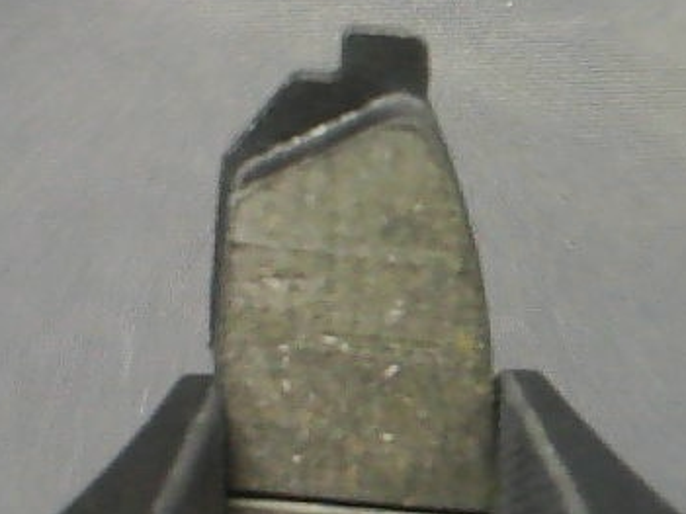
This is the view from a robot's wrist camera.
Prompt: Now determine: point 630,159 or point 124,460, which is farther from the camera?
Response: point 630,159

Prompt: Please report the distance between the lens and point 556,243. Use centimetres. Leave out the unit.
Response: 36.6

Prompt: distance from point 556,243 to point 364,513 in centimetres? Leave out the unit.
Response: 26.2

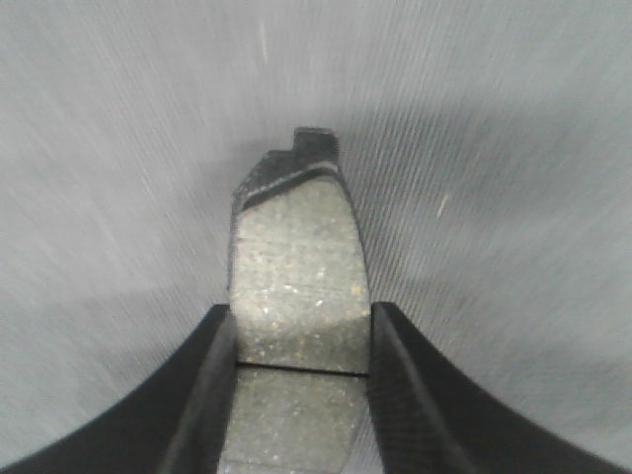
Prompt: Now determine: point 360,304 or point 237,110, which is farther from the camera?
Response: point 237,110

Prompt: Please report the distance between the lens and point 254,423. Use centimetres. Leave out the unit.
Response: 11.8

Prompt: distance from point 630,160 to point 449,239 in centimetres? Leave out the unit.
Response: 5.7

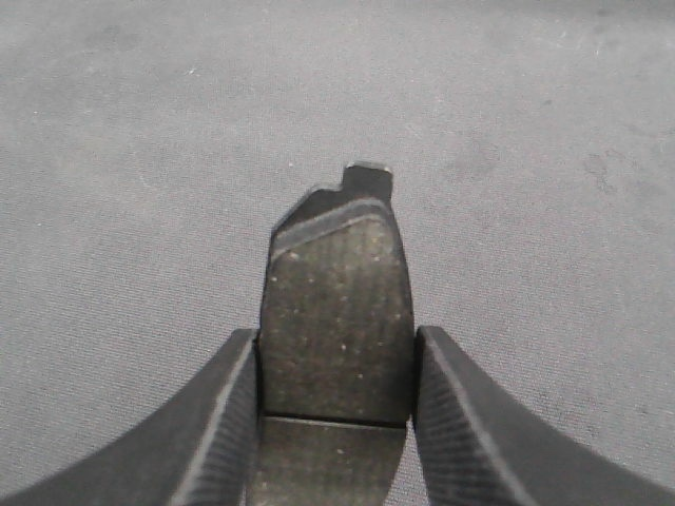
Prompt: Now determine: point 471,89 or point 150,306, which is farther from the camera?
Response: point 471,89

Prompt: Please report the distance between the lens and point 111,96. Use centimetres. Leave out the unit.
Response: 55.9

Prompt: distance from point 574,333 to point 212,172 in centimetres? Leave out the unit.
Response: 33.5

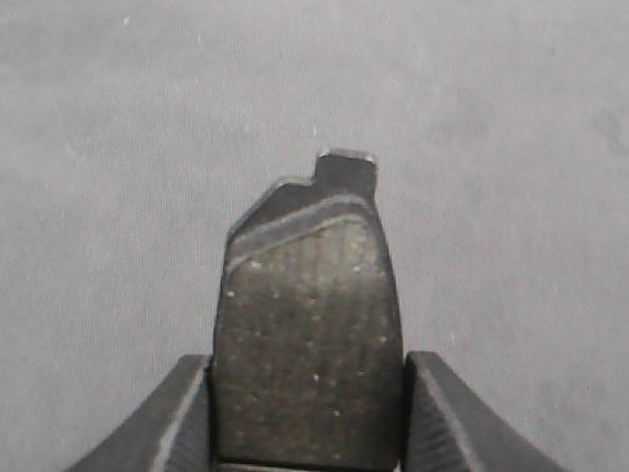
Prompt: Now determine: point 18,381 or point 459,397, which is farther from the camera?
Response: point 18,381

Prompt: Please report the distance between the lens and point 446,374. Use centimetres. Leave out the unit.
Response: 10.9

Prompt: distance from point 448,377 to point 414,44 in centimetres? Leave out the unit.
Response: 47.5

